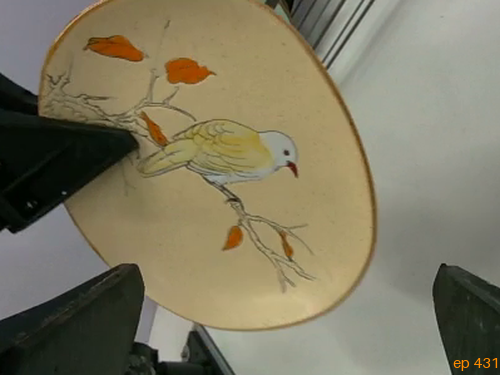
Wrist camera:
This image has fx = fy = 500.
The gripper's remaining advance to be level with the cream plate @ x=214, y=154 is 11.0 centimeters.
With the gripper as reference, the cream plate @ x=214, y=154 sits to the left.
